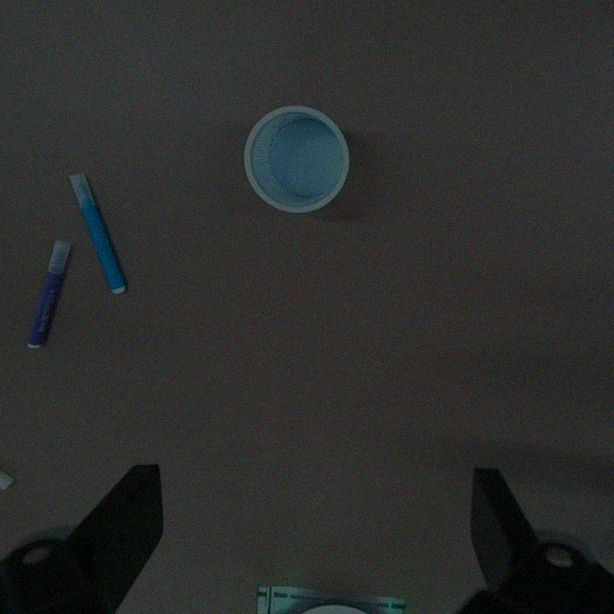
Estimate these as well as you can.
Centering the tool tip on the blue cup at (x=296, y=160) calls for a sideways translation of 0.05 m left.
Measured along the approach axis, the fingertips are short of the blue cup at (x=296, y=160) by 0.40 m.
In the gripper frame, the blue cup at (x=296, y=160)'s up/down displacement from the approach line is 0.15 m up.
